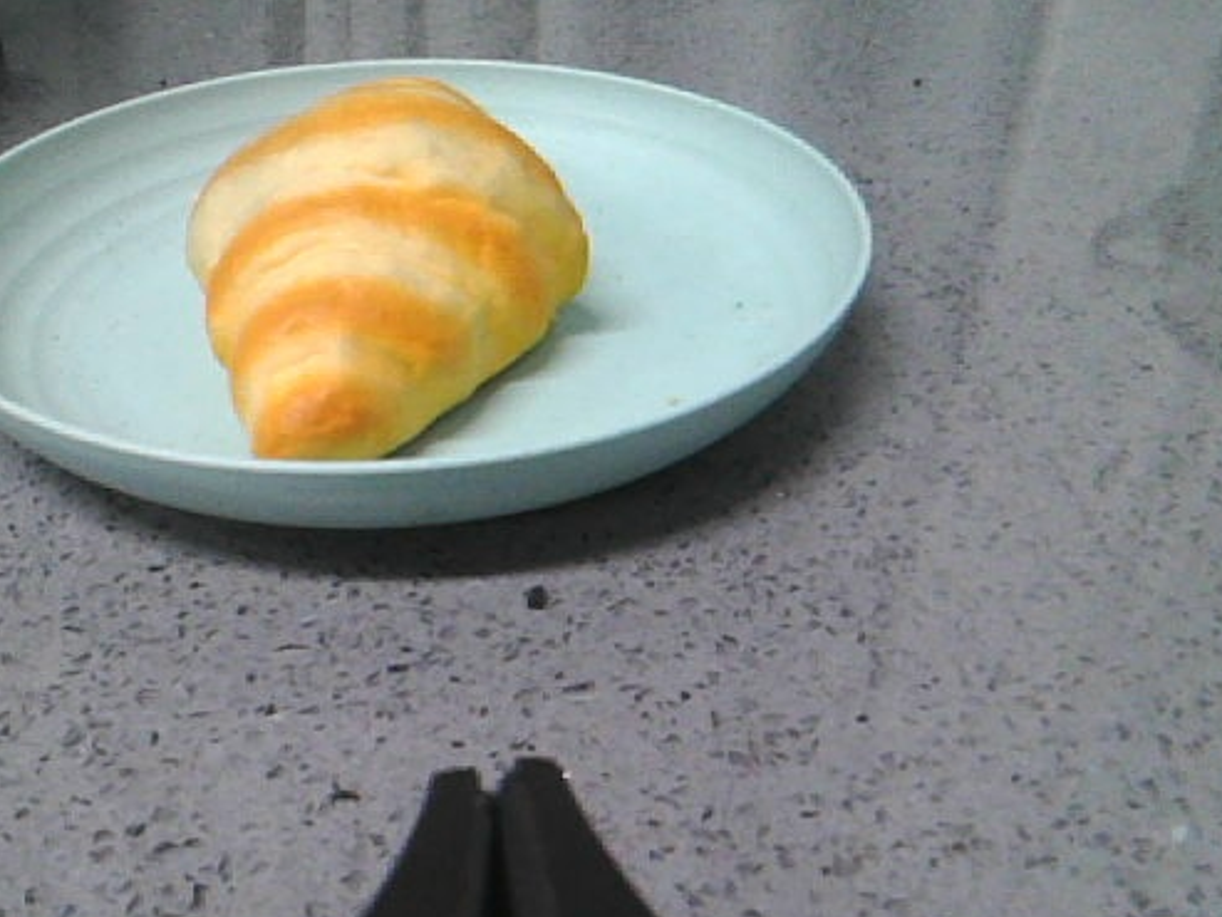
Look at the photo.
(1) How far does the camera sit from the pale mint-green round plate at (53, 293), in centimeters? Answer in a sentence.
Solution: The pale mint-green round plate at (53, 293) appears at a camera distance of 28.2 centimeters.
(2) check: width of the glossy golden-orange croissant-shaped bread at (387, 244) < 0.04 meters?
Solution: No.
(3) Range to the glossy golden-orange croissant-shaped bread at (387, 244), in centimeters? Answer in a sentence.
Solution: The glossy golden-orange croissant-shaped bread at (387, 244) lies at roughly 22.7 centimeters from the camera.
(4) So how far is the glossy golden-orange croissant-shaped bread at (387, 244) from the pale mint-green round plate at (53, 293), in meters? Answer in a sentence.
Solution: The direct distance between the glossy golden-orange croissant-shaped bread at (387, 244) and the pale mint-green round plate at (53, 293) works out to 0.099 meters.
